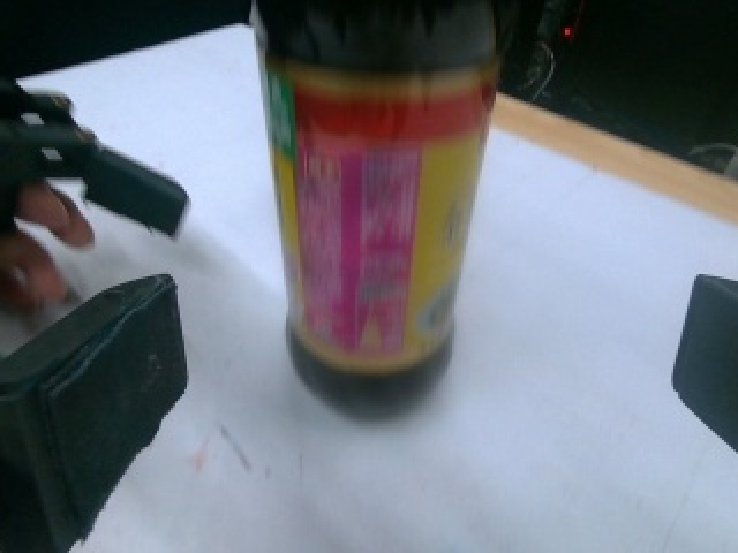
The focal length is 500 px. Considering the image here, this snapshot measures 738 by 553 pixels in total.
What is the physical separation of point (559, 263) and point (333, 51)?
197 millimetres

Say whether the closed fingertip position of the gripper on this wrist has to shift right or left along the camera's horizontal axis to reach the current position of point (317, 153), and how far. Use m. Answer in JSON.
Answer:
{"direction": "left", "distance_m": 0.024}

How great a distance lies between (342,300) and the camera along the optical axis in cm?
14.7

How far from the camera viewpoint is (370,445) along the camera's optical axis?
0.180 meters

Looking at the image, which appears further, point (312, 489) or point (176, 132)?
point (176, 132)

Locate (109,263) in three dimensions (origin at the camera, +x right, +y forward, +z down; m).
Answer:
(-0.128, 0.248, -0.006)

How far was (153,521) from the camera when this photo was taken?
0.159 m

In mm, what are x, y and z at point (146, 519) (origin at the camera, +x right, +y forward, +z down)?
(-71, 159, 78)

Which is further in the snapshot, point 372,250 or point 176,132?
point 176,132

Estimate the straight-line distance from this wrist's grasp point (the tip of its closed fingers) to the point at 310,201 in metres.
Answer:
0.041

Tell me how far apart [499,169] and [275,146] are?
0.757ft

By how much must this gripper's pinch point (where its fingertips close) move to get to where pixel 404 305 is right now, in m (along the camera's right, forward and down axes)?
(-0.001, 0.039, 0.005)

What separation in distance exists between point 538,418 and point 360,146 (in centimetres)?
13.4

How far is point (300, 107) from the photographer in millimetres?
114

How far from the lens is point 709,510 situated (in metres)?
0.167

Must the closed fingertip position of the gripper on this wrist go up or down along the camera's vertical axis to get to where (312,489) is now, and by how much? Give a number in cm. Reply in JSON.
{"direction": "down", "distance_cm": 6.8}

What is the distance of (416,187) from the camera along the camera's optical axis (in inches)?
4.83

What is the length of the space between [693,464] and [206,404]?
184 millimetres

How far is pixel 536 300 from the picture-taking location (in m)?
0.240

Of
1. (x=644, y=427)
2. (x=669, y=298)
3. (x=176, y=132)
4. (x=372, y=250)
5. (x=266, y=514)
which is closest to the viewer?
(x=372, y=250)

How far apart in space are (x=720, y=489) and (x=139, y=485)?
0.203m

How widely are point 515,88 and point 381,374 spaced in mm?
1708

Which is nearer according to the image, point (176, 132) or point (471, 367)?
point (471, 367)

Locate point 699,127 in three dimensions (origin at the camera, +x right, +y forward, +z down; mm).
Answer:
(973, 1424, -438)

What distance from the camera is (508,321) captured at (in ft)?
0.751

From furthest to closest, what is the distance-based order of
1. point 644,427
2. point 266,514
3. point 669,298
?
point 669,298, point 644,427, point 266,514

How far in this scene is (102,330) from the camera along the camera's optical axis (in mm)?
66
